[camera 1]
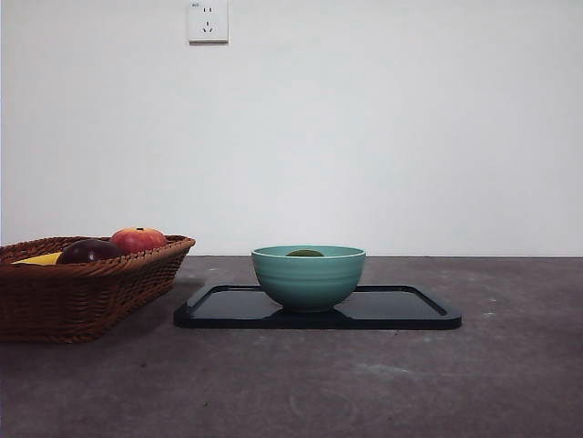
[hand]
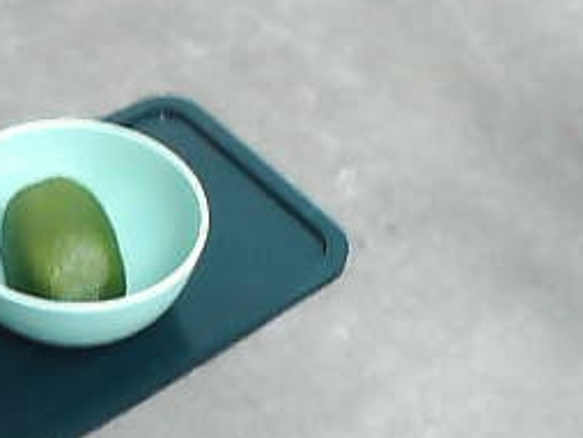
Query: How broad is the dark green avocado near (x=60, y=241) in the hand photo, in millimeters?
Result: My estimate is 53mm.
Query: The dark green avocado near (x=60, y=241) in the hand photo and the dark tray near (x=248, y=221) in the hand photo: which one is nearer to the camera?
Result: The dark green avocado, I think.
